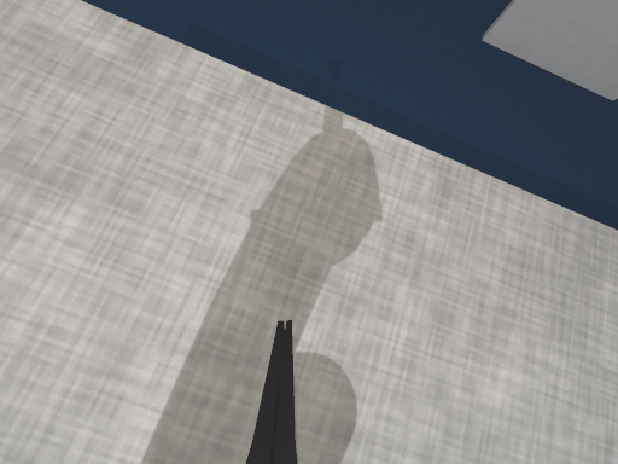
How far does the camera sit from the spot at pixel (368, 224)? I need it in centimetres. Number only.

24.0

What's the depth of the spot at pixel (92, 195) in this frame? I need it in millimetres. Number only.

211

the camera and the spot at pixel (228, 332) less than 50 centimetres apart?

Yes.

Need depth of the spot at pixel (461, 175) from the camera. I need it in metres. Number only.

0.266

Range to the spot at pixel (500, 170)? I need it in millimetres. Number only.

1350

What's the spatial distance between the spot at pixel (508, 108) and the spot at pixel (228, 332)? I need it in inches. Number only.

70.2

